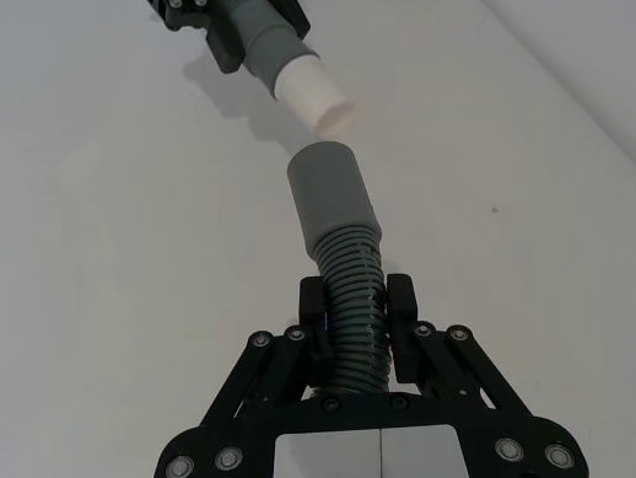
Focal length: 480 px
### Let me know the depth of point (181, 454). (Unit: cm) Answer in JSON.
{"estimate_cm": 10.8}

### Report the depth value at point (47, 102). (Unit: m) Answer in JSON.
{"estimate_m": 0.319}

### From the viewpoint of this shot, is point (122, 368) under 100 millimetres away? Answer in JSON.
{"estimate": false}

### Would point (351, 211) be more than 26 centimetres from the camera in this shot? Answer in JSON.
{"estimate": false}

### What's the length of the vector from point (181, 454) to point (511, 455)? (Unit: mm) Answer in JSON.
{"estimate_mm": 75}

